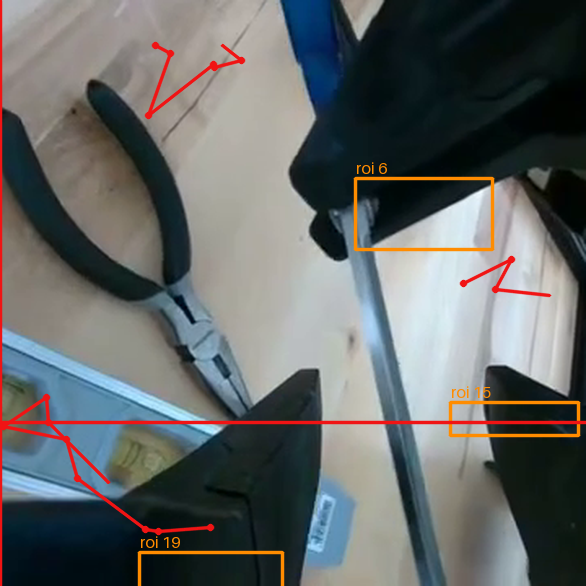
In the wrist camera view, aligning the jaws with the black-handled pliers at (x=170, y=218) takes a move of 81 millimetres left and 12 millimetres up.
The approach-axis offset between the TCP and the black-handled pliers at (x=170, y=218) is 106 millimetres.
